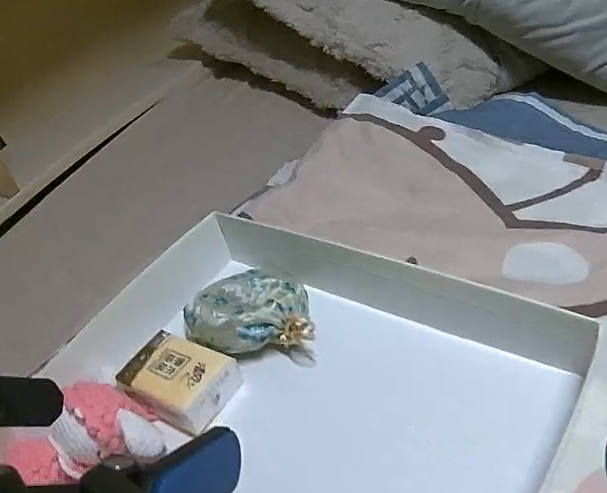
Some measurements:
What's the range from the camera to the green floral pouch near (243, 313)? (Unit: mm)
380 millimetres
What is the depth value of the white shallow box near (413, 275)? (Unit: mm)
366 millimetres
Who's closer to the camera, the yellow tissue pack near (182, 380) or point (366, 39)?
the yellow tissue pack near (182, 380)
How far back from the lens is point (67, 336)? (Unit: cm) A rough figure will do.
49 centimetres
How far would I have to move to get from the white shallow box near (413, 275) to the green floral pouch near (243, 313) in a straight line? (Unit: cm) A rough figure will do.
12 centimetres
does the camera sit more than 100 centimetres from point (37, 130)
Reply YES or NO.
NO
